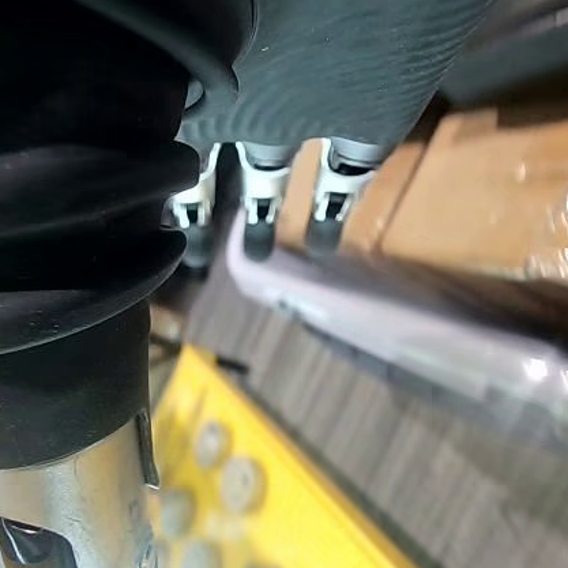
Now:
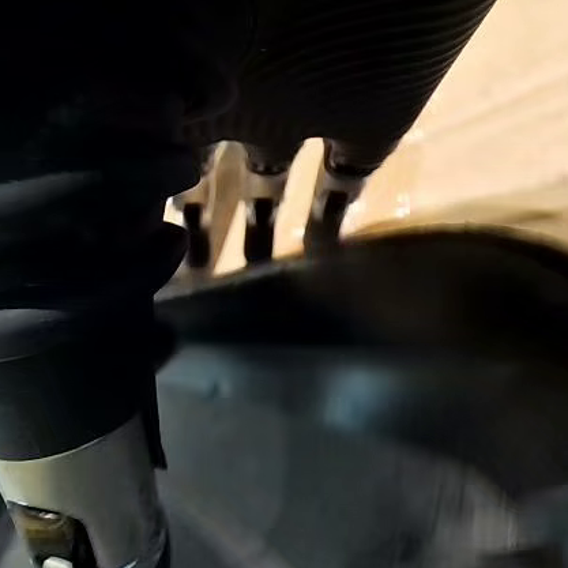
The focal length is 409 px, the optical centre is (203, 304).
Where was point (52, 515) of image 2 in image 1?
on the gripper
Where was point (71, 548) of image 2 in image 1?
on the gripper
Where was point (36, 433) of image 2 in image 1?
on the gripper
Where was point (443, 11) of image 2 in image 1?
on the gripper
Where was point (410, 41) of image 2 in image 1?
on the gripper
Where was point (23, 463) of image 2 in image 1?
on the gripper
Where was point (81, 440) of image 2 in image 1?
on the gripper
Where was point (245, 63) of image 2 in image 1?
on the gripper
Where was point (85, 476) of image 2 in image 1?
on the gripper
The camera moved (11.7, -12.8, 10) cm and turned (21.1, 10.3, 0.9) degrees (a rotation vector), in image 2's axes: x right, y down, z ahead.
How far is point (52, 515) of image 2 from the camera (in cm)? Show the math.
Same point in image 1: it moves with the camera, so can't triangulate
Estimated depth ≈ 7.7 cm
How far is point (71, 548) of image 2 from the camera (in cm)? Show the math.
Same point in image 1: it moves with the camera, so can't triangulate
Estimated depth ≈ 8.1 cm
